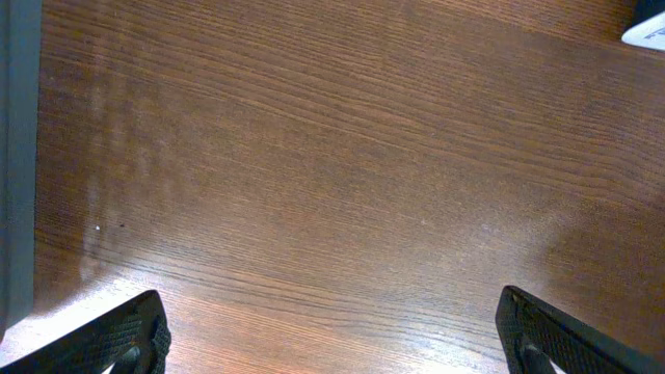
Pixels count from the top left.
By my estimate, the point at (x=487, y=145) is 0.26 m from the camera.
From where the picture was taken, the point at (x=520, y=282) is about 0.28 m away.
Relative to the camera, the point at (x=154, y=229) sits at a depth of 0.29 m.
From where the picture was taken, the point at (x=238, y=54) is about 0.25 m away.
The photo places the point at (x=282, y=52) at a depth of 0.25 m.
